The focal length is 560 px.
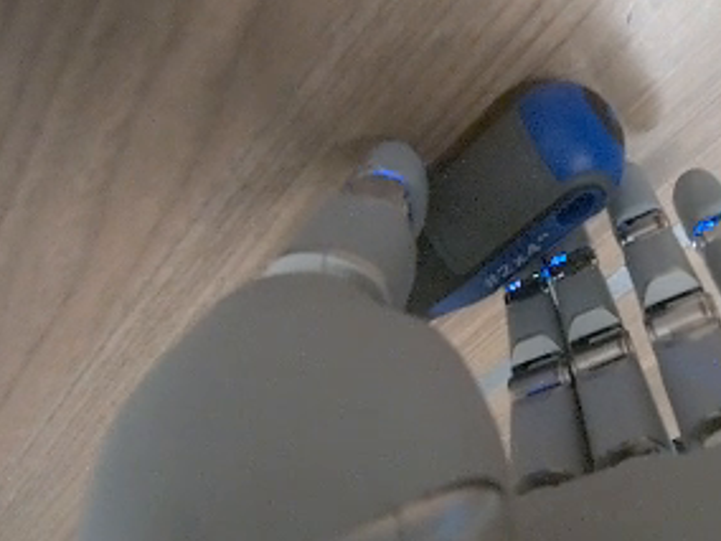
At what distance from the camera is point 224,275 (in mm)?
177

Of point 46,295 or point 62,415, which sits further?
point 62,415

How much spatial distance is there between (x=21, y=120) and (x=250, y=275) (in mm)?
63

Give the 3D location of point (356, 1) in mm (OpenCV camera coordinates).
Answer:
(1, -51, 124)

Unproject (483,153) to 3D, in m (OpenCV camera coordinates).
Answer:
(0.031, -0.026, 0.138)

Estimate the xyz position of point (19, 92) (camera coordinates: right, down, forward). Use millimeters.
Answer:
(-62, -30, 131)

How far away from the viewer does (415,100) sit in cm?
14.3

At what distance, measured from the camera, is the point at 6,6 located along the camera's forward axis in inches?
4.70

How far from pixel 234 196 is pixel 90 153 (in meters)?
0.030

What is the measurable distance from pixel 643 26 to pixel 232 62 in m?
0.099

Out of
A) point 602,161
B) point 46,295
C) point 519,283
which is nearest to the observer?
point 602,161

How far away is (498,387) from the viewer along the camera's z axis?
26.3 centimetres

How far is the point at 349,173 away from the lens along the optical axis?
0.514 feet

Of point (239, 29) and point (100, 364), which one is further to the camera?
point (100, 364)

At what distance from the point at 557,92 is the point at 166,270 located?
4.46 inches

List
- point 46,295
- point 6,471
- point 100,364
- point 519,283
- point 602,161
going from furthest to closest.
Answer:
point 6,471 > point 100,364 > point 46,295 > point 519,283 > point 602,161

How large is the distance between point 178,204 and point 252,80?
0.038 m

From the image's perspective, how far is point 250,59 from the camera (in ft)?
0.429

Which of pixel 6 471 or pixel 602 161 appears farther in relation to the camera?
pixel 6 471

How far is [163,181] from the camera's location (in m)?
0.151

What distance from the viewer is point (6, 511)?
0.257 m

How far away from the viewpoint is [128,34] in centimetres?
12.5

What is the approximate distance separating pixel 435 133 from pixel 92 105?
7.4cm
